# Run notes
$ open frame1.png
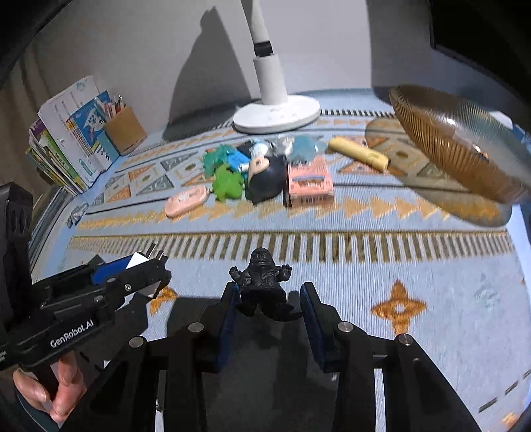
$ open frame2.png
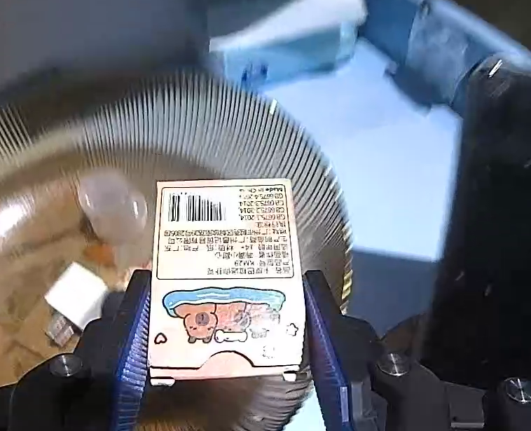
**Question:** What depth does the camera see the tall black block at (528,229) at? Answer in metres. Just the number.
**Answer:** 0.139

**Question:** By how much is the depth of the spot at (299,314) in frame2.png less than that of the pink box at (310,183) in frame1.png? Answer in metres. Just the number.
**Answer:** 0.070

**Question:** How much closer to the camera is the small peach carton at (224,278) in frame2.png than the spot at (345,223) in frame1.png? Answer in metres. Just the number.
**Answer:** 0.062

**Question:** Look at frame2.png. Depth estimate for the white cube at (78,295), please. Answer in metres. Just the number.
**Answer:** 0.219

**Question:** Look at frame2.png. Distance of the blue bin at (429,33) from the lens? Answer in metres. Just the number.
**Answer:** 0.340

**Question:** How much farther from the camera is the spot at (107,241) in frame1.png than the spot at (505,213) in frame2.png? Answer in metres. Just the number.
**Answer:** 0.091

